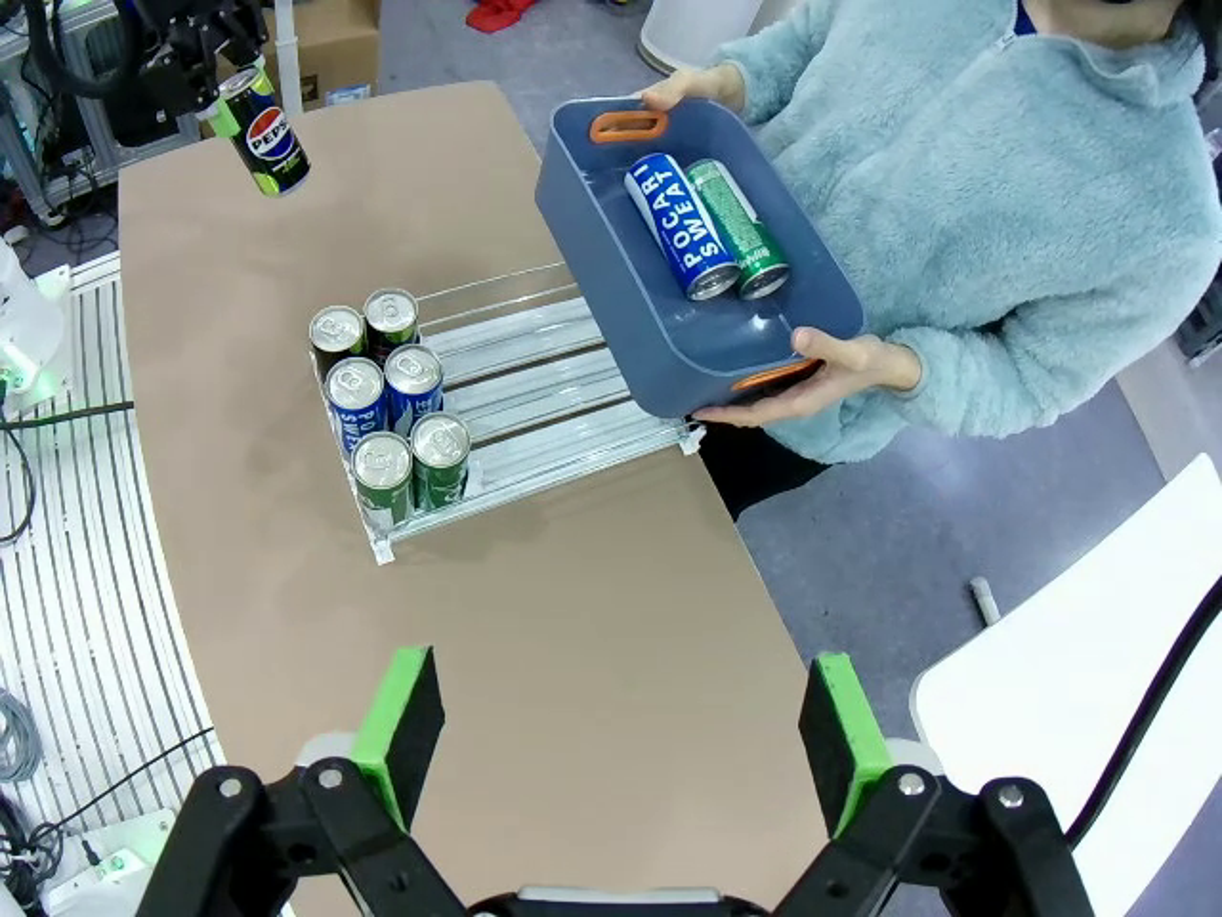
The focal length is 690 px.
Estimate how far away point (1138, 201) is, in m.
0.383
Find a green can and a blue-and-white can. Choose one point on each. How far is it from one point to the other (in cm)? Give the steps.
Green can: at (736, 226), depth ≈ 56.9 cm
Blue-and-white can: at (674, 222), depth ≈ 56.8 cm
Difference across the image ≈ 5.4 cm
Depth difference = 56.9 − 56.8 = 0.1 cm
Total distance = √(difference across the image² + depth difference²) = √(5.4² + 0.1²) = 5.4 cm
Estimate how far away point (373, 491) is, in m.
0.553
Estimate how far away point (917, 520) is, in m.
1.943
